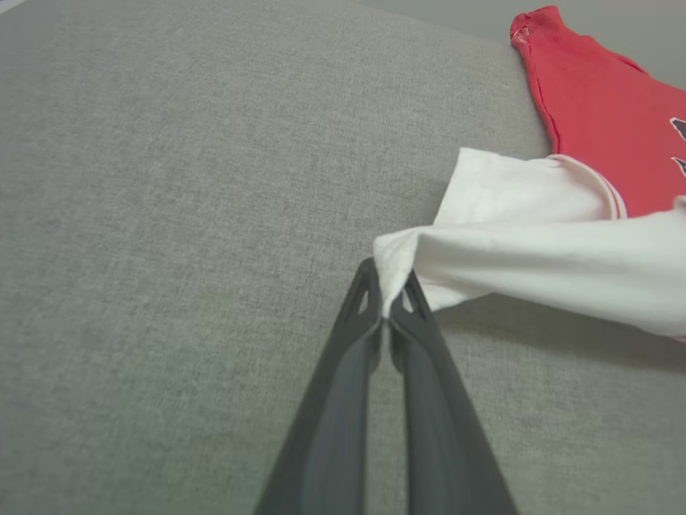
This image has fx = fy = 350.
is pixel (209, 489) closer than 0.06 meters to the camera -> No
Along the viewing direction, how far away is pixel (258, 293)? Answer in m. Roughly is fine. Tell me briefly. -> Estimated at 0.13 meters.
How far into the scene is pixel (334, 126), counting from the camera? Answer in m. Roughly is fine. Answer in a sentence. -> It's about 0.18 meters away.
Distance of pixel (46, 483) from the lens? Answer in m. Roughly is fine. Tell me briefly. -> Close to 0.10 meters.
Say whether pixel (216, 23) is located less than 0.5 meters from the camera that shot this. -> Yes
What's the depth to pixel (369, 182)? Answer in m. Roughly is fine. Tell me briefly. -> Roughly 0.17 meters.
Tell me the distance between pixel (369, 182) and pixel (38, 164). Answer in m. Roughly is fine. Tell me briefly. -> Approximately 0.15 meters.
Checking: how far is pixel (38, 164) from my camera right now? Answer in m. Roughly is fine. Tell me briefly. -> Roughly 0.16 meters from the viewpoint.
